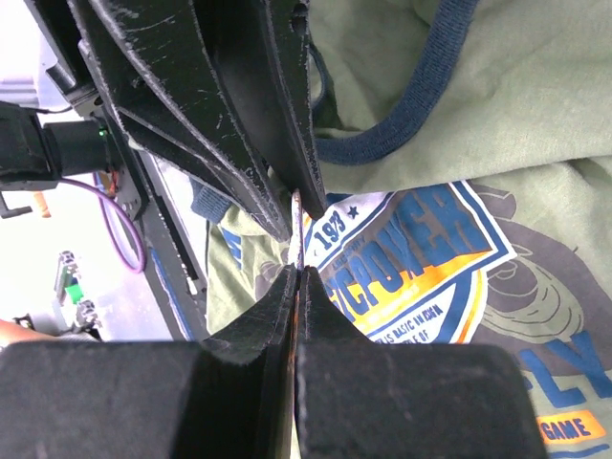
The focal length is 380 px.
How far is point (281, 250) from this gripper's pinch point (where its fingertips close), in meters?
0.113

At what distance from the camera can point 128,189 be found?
44.9cm

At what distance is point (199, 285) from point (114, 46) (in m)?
0.336

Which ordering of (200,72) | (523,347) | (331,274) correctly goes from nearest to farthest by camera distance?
(200,72)
(523,347)
(331,274)

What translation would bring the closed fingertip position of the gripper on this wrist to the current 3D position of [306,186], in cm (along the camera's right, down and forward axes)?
(0.2, -3.5, 0.1)

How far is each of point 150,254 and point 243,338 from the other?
436mm

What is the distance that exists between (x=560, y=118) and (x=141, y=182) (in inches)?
16.62

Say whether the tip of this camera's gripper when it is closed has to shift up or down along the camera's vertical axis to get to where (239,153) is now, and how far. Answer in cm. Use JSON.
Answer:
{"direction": "up", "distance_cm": 4.3}

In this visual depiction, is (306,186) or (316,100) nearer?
(306,186)

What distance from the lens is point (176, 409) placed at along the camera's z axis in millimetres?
31

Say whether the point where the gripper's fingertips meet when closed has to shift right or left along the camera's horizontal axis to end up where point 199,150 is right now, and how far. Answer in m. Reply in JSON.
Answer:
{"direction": "left", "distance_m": 0.035}

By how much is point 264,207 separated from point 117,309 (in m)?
0.629

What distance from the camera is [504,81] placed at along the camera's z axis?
0.139 meters

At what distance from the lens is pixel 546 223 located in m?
0.151

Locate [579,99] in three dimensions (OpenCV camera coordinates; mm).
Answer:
(87, -42, 121)

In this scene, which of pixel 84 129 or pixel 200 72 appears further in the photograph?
pixel 84 129

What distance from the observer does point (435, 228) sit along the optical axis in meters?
0.186

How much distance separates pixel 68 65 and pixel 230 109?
0.201 feet

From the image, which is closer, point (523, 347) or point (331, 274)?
point (523, 347)

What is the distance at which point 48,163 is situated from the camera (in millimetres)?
406

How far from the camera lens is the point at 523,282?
0.163m

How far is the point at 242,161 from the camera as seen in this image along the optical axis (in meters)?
0.126

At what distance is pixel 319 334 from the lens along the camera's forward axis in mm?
81

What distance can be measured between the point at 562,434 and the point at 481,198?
0.112m

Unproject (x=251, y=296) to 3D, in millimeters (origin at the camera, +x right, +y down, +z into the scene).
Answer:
(-51, 56, 305)

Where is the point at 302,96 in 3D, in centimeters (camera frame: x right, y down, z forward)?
(-0.4, -4.5, 12.9)

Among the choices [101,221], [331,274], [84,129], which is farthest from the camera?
[101,221]
